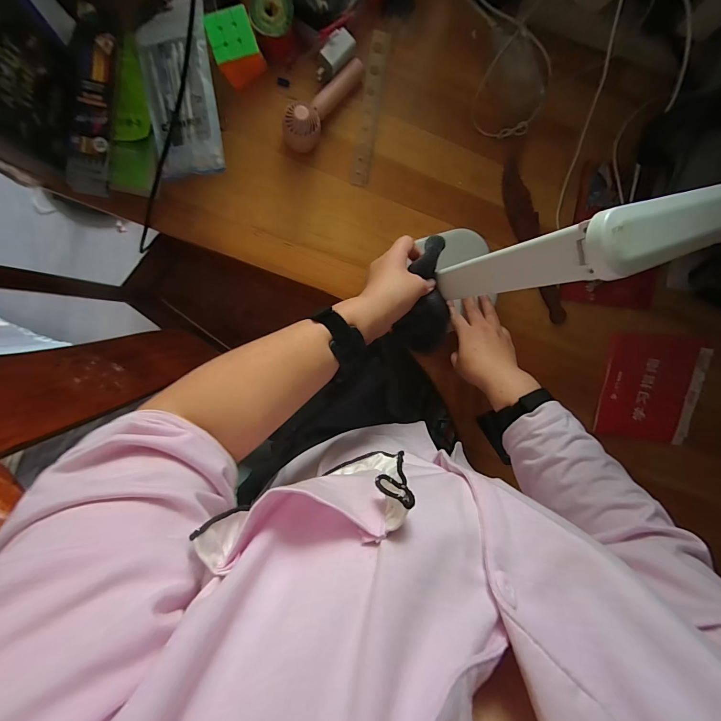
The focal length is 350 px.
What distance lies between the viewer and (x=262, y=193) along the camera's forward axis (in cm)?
52.5

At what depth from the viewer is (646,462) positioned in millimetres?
668

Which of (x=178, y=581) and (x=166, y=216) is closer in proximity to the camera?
(x=178, y=581)

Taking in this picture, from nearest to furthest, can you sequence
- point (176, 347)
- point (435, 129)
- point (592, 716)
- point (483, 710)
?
point (592, 716), point (483, 710), point (435, 129), point (176, 347)

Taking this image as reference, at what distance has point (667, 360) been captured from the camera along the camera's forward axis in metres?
0.627

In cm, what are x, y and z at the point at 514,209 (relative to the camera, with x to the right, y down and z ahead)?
(24.4, -24.0, 56.1)

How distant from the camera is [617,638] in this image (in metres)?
0.163

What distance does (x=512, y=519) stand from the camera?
0.209 m

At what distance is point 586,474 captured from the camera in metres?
0.340

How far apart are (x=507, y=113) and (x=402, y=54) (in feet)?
0.576

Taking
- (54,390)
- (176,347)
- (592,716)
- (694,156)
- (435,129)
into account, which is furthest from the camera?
(176,347)

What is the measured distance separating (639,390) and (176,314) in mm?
960

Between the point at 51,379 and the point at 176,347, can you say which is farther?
the point at 176,347

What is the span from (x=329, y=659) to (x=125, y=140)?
602 mm

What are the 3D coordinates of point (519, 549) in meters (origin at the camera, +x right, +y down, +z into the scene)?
(0.087, 0.104, 0.194)

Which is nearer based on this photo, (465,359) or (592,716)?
(592,716)

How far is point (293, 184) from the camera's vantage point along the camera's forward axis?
531 millimetres

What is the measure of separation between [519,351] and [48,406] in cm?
64.0

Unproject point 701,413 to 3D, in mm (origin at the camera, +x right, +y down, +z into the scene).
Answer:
(609, 95, 631)

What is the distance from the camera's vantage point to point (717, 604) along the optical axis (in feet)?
0.763

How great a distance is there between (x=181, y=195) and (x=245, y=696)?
556mm

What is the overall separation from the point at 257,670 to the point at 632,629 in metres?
0.169

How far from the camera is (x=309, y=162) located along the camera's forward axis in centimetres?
52.7
